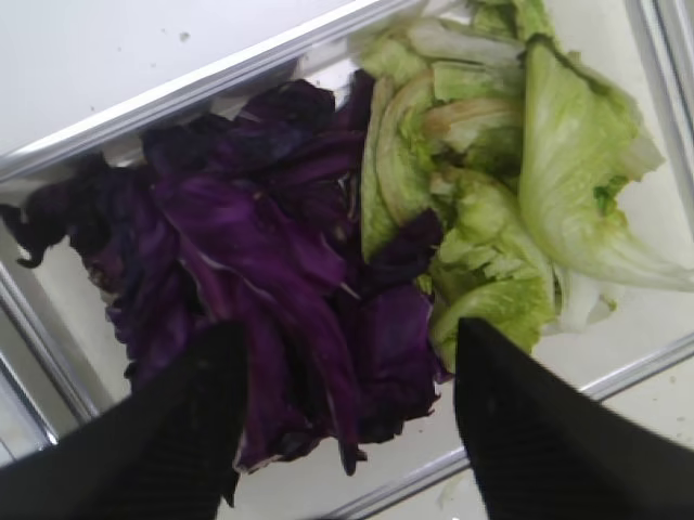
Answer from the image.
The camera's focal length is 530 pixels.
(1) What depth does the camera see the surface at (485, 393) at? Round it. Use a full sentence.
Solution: Seen from the camera, the surface at (485, 393) lies at a depth of 10 cm.
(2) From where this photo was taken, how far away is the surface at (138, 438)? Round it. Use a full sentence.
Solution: The distance from the camera to the surface at (138, 438) comes out to 7 cm.
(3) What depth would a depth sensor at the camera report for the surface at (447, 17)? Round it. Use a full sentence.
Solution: The estimated depth of the surface at (447, 17) from the camera is 17 cm.
